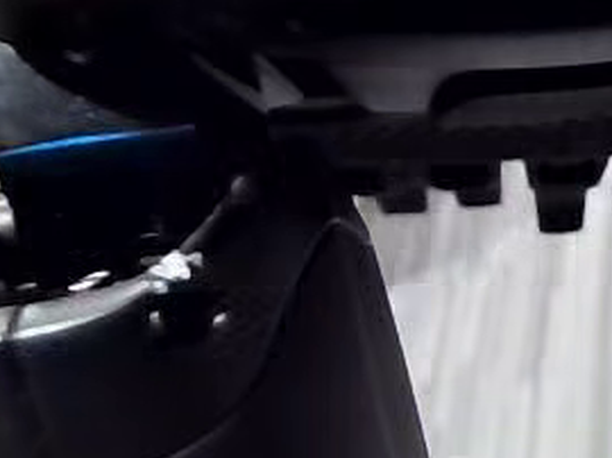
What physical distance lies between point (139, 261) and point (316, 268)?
0.017m

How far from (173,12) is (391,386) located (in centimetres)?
4.7

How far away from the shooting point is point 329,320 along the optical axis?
0.071 m

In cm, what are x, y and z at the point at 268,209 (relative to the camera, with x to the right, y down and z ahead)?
(-0.3, -0.2, 6.8)

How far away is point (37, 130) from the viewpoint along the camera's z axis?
0.236ft

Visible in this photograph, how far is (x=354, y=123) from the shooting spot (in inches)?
2.73

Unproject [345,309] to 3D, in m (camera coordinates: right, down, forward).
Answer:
(0.004, 0.009, 0.074)

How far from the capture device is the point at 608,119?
0.223ft

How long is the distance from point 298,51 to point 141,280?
2.4 centimetres

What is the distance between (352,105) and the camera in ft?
0.220

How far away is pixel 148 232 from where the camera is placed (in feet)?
0.232

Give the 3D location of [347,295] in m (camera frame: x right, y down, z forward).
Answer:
(0.004, 0.007, 0.075)

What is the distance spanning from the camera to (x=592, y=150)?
73 mm

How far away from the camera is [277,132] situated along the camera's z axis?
71 mm

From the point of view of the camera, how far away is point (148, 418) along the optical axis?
0.200 ft
